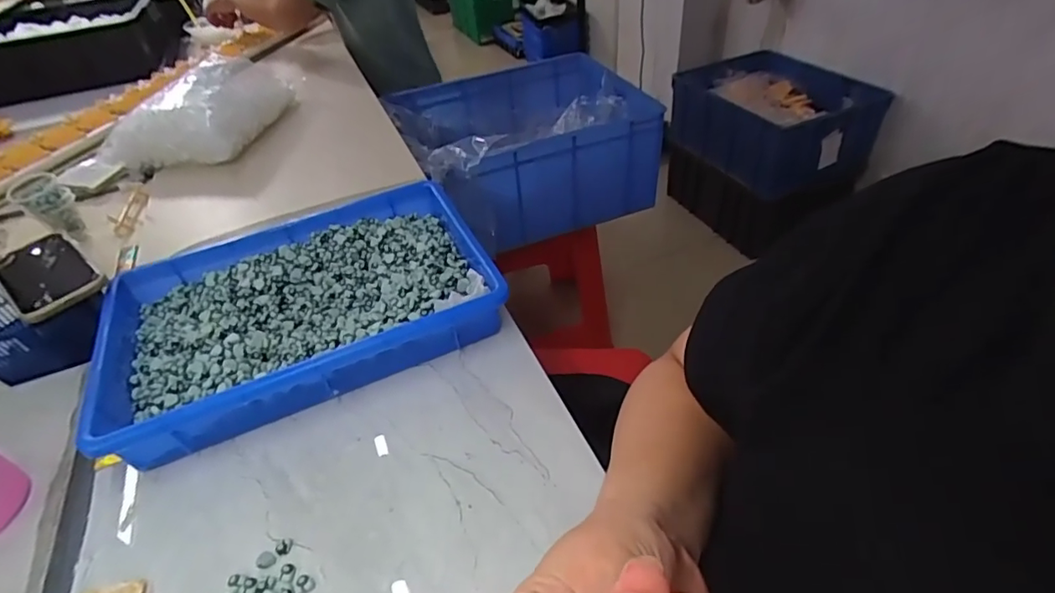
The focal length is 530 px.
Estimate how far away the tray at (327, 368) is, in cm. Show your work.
Edge pixels: (77, 439), (501, 273)
True size ≈ 47.5 cm
Size in the image = √((501 − 77)² + (439 − 273)²) = 455 px
Distance = focal length × true size / size in the image = 530 × 47.5 / 455 = 55.3 cm
